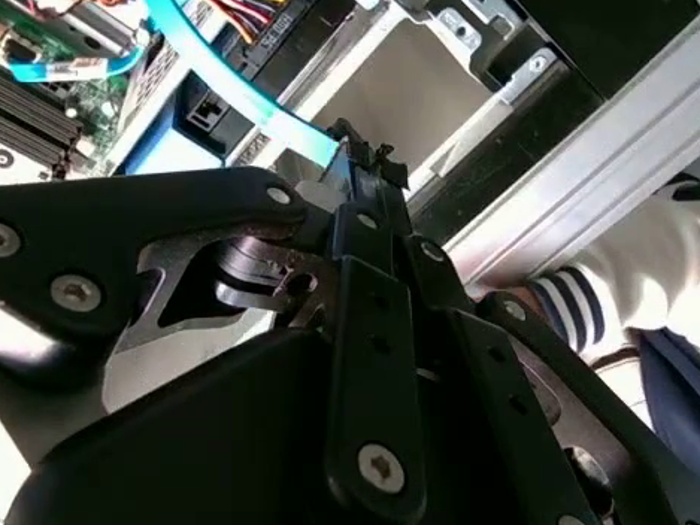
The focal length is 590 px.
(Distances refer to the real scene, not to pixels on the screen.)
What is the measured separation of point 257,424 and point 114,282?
26 millimetres

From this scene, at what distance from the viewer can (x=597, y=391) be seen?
110 millimetres

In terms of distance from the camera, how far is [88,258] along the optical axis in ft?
0.25

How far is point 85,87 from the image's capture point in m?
0.31

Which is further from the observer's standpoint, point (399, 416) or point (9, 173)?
point (9, 173)

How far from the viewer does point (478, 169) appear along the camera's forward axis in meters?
0.20

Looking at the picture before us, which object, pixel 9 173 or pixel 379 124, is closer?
pixel 379 124

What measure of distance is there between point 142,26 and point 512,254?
0.34 metres

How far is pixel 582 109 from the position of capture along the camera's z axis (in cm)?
18.7

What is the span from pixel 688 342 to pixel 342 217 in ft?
2.04

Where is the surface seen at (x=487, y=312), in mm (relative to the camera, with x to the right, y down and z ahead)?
(27, 10, 119)

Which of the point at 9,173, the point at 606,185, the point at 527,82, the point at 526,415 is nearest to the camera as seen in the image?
the point at 526,415

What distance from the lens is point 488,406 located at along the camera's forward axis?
0.273 feet

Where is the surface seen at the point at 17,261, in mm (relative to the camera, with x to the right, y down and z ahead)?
(-40, 0, 69)

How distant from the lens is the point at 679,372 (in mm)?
612

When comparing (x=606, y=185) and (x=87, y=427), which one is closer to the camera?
(x=87, y=427)

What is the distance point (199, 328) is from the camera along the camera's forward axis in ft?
0.35

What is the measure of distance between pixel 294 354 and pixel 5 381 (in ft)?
0.12

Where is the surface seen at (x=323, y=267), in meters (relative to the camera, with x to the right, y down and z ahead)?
(-0.005, 0.001, 0.102)

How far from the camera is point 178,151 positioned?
0.19m

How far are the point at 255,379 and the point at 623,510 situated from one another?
0.06 m

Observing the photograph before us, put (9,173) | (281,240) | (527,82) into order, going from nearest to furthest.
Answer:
1. (281,240)
2. (527,82)
3. (9,173)

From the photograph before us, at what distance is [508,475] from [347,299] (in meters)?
0.03
